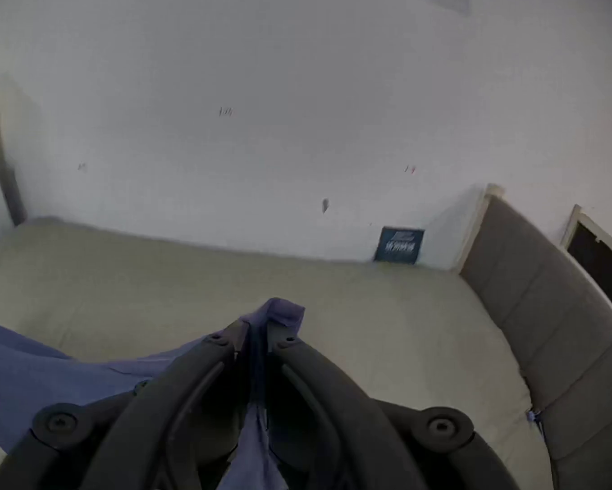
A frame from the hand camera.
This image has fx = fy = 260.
Measured from the camera, the farther of the spot at pixel 100,304 and the spot at pixel 288,359 is the spot at pixel 100,304.
As far as I can tell, the spot at pixel 198,25 is 50.3 cm from the camera.
As far as I can tell, the spot at pixel 146,69 is 54.2 cm from the camera.
The depth of the spot at pixel 121,77 is 53.5 cm.
The estimated depth of the spot at pixel 118,98 from the camera is 56.7 cm.
Measured from the camera, the spot at pixel 389,327 is 70.0 cm away.
The segment joining the spot at pixel 389,327 and the spot at pixel 146,69 has a length of 105.7 cm.
